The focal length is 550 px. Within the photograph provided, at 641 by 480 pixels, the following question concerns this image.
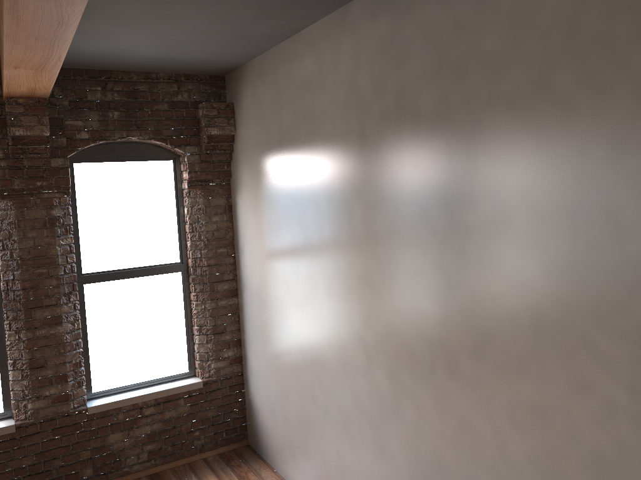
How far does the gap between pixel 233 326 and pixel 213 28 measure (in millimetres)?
2706

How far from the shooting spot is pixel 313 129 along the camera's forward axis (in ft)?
12.0

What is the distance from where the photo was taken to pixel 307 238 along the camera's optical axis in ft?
12.6

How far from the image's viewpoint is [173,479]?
15.1 feet

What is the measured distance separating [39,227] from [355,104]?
270cm

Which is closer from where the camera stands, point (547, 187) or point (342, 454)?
point (547, 187)

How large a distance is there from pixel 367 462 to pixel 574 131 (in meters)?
2.37

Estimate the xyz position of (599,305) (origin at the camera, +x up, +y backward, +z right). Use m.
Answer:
(-0.33, -1.97, 0.99)

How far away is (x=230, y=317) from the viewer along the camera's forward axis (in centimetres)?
506

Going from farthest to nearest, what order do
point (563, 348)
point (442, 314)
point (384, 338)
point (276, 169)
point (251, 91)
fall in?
point (251, 91) → point (276, 169) → point (384, 338) → point (442, 314) → point (563, 348)

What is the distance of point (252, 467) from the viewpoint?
472 cm

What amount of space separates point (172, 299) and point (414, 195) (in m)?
2.94

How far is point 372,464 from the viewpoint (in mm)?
3343

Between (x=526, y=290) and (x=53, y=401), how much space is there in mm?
3777

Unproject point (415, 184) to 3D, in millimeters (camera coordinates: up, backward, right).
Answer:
(153, -2789, 480)

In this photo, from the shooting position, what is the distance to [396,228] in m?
2.96

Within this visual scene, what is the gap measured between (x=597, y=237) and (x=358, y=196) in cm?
150

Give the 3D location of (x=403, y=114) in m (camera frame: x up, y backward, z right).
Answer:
(0.51, -2.83, 0.42)

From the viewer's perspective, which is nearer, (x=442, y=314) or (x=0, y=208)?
(x=442, y=314)

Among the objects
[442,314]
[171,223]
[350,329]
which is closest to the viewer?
[442,314]

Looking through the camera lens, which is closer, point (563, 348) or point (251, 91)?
point (563, 348)

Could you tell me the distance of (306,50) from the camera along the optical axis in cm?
365

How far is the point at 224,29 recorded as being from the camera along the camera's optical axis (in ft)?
11.6
